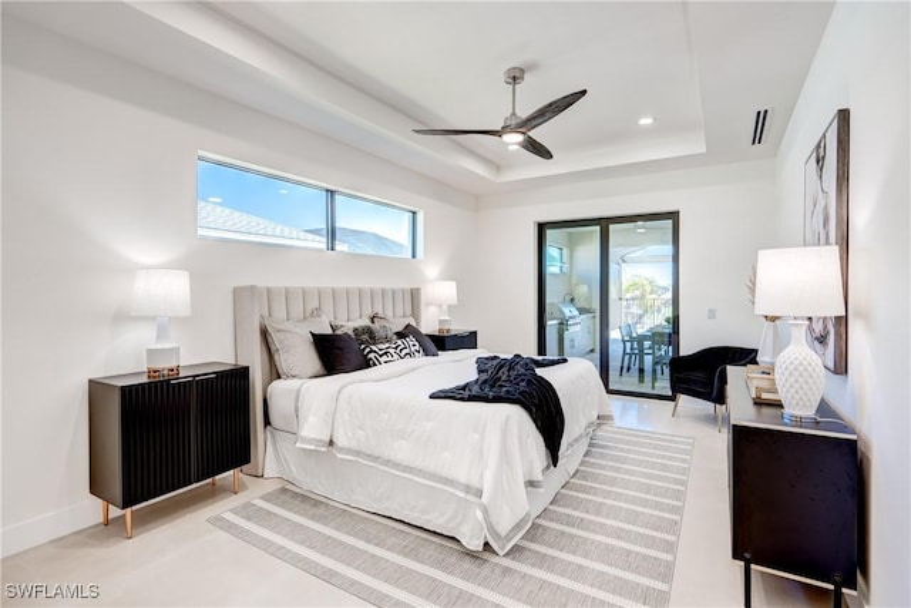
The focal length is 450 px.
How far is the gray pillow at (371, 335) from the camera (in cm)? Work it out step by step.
Opposite edges: (352, 334), (395, 334)
Actual size ≈ 38.3 cm
Size in pixels = 395 − 352 = 43 px
Distance from the camera = focal length × actual size / size in pixels = 450 × 38.3 / 43 = 400.8 cm
